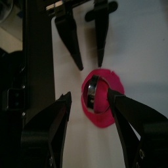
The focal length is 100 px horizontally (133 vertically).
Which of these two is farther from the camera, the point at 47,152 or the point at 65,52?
the point at 65,52

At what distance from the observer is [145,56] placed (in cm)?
21.4

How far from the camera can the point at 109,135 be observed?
0.221 m

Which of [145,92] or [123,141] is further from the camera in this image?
[145,92]

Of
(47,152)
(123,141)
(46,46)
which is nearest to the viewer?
(47,152)

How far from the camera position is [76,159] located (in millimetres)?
239

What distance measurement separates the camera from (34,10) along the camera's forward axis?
32.6cm

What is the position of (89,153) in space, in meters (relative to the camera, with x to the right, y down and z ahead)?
(0.014, 0.117, 0.231)

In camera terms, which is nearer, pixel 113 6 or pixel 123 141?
pixel 123 141

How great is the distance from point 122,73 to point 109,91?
10.8 centimetres

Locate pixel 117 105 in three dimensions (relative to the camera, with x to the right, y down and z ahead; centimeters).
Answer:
(3.7, 1.8, 11.2)

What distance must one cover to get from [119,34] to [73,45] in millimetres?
120

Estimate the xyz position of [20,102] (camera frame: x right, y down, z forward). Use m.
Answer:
(-0.178, 0.039, 0.286)

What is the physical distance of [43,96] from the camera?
0.936 ft

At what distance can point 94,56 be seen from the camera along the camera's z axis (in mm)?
248

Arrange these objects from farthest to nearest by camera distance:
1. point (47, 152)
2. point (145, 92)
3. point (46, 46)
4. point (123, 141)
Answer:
point (46, 46)
point (145, 92)
point (123, 141)
point (47, 152)

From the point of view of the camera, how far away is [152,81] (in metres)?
0.206

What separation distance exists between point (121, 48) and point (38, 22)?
10.06 inches

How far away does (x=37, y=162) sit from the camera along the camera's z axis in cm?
6.5

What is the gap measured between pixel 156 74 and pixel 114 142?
135 millimetres

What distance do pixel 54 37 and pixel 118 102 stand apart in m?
0.246

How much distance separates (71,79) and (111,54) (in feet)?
0.357

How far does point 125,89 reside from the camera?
0.220 metres
